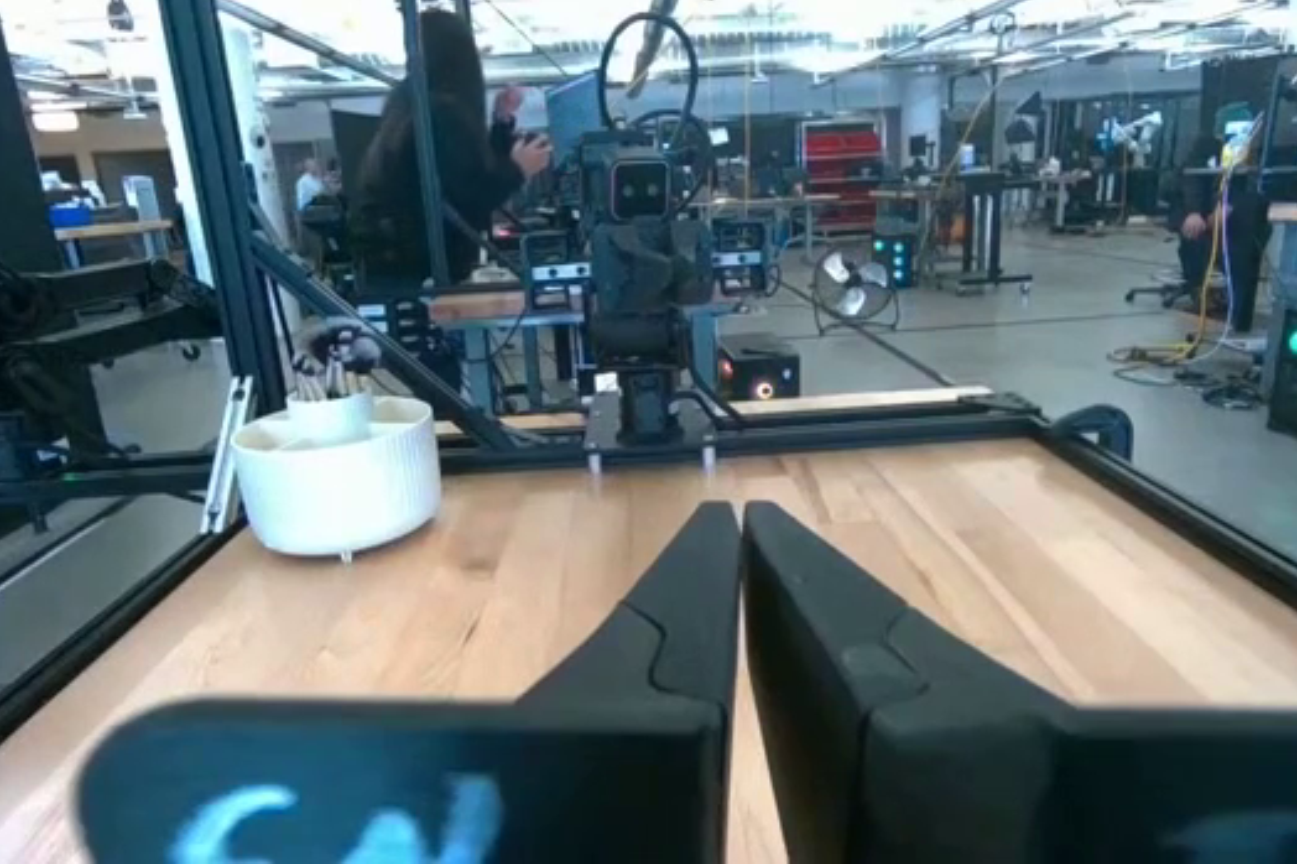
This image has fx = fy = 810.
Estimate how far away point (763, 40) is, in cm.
387.9
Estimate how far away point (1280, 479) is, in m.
2.376
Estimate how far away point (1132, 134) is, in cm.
407.0
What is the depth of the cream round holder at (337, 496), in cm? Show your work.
Actual size ≈ 13.8 cm
Edge pixels: (242, 497), (435, 465)
Size in the image = √((435 − 242)² + (497 − 465)²) = 196 px
Depth = focal length × actual size ÷ size in the image = 810 × 13.8 ÷ 196 = 57.0 cm
